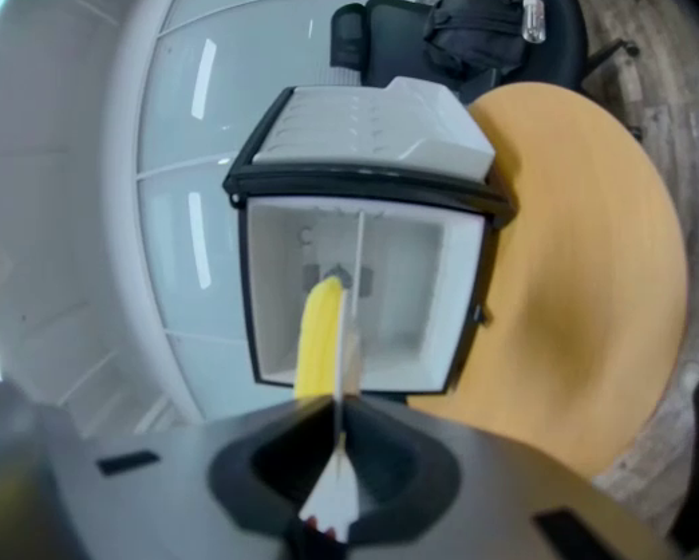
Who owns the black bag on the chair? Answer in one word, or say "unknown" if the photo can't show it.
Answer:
Unknown
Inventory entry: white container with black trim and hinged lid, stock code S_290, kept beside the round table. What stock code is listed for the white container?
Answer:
S_290
I'd like to know which is nearer the camera: the corn at column 322, row 336 or pixel column 484, row 300. Tell me briefly.
Answer:
The closer one is the corn at column 322, row 336.
how far away is pixel column 478, row 287 from the camera in this shot
Tell me briefly.
Answer:
13.5 inches.
How far away from the viewer does pixel column 458, row 366 sit? Tell me briefly.
Answer:
Estimated at 16.3 inches.
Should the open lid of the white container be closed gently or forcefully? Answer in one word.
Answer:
Gently
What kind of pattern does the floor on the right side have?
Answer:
Greyish wood-grain planks
